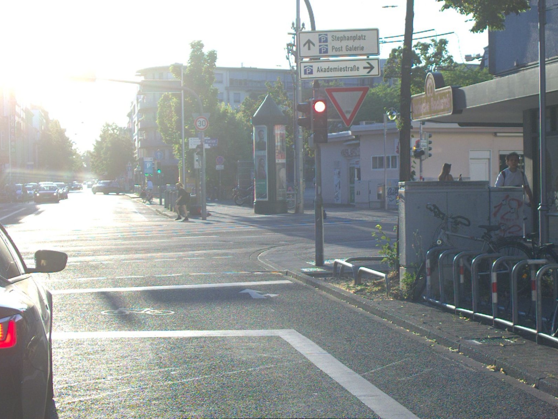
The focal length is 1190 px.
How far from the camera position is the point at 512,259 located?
1264cm

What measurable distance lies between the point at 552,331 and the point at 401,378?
198 centimetres

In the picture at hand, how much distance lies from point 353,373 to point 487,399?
4.92 feet

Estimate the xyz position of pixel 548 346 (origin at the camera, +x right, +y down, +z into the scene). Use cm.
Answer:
(245, 123, 1084)

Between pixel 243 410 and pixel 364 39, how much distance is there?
1457cm

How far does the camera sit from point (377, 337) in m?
12.3

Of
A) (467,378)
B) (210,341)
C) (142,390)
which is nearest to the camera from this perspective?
(142,390)

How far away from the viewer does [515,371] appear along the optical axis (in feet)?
32.6

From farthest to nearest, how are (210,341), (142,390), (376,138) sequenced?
1. (376,138)
2. (210,341)
3. (142,390)

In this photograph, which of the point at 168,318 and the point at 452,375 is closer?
the point at 452,375

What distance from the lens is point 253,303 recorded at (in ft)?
51.8

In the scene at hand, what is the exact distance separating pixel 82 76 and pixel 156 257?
23.3m

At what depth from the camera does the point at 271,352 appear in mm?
11180

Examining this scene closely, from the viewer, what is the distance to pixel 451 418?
316 inches

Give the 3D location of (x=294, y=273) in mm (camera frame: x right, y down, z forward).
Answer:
(285, 1122, 21211)

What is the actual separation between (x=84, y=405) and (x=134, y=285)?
993cm

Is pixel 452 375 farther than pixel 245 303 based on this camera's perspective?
No

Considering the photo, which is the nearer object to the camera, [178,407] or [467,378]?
[178,407]

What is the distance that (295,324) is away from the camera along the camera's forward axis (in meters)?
13.5

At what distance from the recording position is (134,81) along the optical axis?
1896 inches

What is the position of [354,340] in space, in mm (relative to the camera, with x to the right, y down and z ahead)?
(757, 1314, 12036)

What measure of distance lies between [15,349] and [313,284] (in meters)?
13.9

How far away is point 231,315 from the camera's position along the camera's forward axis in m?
14.4
